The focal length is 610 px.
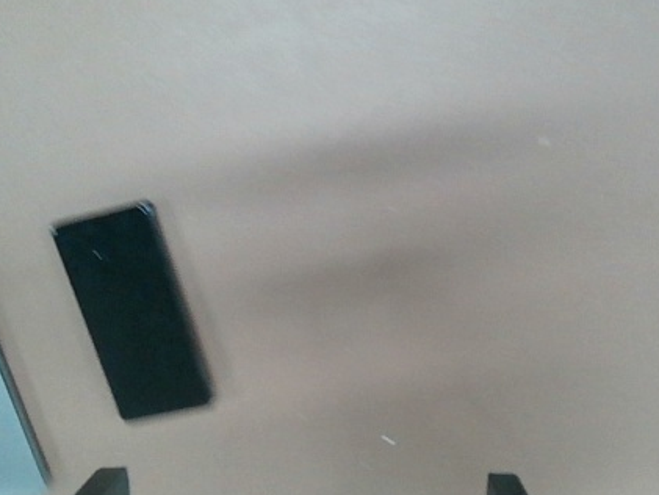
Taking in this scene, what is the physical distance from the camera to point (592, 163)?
16.14 inches

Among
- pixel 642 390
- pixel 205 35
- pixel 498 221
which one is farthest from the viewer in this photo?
pixel 642 390

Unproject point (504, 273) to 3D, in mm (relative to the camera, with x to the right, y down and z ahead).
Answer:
(126, 19, 431)

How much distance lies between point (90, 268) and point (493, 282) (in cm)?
28.7

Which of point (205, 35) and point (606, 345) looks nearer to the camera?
point (205, 35)

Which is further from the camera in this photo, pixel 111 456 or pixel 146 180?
pixel 111 456

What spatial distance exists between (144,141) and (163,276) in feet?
0.306

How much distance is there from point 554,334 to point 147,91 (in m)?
0.334

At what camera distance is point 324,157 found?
0.413 metres

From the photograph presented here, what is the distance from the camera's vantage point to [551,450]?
467 millimetres

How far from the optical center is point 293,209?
1.389ft

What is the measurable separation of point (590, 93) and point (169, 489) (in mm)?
432

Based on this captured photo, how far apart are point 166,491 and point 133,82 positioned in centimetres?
31.3

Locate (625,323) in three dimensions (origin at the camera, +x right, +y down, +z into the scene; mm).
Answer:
(220, 56, 439)

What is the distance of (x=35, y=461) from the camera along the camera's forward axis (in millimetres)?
470

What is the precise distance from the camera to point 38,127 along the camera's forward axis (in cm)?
41.3

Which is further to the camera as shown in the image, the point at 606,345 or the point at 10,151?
the point at 606,345

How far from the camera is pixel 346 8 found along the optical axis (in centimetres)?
38.9

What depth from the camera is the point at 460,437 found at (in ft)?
1.528

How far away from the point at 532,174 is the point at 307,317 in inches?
7.41

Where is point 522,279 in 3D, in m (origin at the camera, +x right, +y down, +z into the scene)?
(0.139, 0.023, 0.432)

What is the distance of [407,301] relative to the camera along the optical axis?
0.438 m

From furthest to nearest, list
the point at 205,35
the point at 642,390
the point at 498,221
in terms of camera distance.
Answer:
the point at 642,390 → the point at 498,221 → the point at 205,35
